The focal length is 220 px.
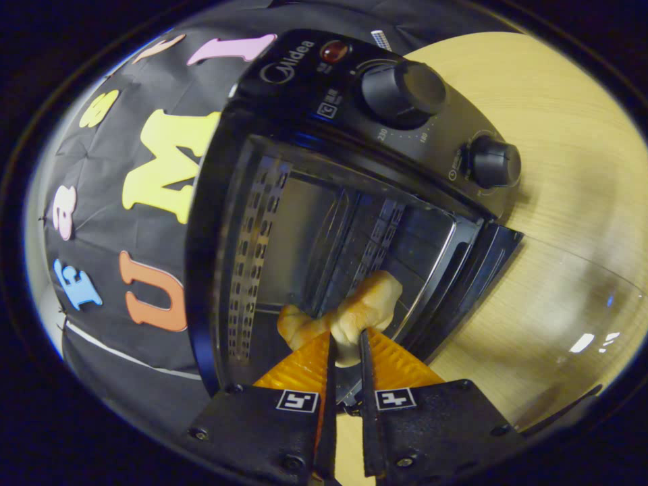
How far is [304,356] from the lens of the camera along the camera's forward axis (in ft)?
0.315

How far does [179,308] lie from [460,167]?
73.5 centimetres

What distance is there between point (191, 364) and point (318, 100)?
844mm

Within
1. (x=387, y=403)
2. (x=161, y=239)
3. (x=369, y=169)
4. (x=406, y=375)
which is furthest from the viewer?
(x=161, y=239)

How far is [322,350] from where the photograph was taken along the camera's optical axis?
103mm

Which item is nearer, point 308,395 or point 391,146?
point 308,395

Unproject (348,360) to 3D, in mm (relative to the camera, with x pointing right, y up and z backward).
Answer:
(13, -79, -111)

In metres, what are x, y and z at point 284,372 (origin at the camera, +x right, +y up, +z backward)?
(-0.019, -0.065, -0.081)

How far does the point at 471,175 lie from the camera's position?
0.335 feet

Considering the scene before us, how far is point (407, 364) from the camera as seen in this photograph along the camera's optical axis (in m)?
0.083

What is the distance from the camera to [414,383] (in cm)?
6.7

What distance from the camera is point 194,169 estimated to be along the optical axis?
1.607 ft

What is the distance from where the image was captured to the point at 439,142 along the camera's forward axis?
8.7 centimetres

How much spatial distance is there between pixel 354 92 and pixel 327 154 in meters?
0.033

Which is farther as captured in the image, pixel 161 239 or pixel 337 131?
pixel 161 239

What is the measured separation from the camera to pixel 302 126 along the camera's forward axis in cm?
7.1

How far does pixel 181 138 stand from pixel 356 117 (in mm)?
635

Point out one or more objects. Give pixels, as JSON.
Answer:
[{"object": "lowered glass door", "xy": [559, 310]}, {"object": "electric oven", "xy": [316, 223]}]
